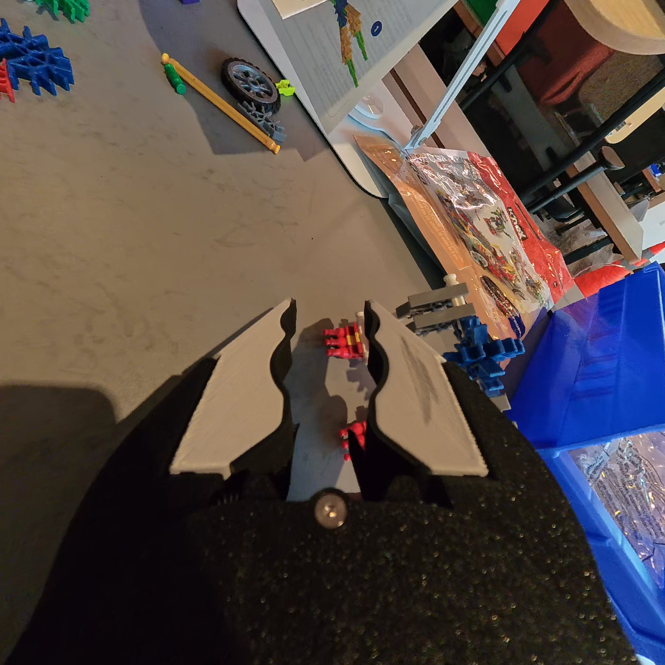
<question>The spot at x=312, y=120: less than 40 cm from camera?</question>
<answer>Yes</answer>
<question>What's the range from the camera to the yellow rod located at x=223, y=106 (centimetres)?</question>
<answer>19.3 cm</answer>
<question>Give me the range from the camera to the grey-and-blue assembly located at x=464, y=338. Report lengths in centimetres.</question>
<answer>12.9 cm</answer>
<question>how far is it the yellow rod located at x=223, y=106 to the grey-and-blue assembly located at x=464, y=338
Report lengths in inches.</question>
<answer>8.6 in</answer>
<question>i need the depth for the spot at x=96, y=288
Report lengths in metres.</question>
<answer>0.122 m</answer>
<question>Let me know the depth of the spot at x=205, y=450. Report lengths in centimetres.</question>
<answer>6.5 cm</answer>
